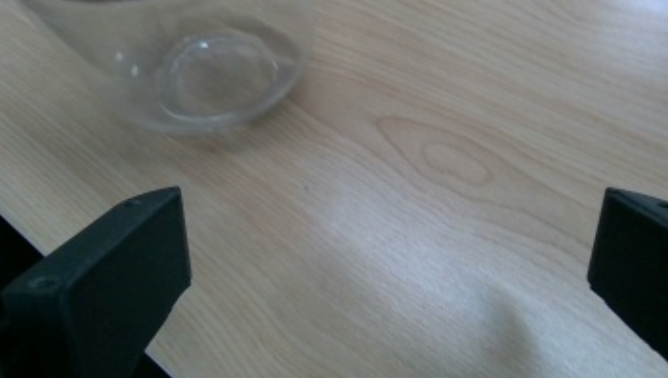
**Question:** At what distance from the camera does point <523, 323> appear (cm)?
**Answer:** 11.5 centimetres

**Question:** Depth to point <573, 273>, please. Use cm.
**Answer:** 12.1 centimetres

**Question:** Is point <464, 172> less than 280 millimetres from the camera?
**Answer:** yes

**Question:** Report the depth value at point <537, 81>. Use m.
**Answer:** 0.156 metres

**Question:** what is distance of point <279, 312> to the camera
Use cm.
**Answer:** 12.2 centimetres

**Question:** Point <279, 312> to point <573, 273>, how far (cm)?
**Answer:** 8.7 centimetres

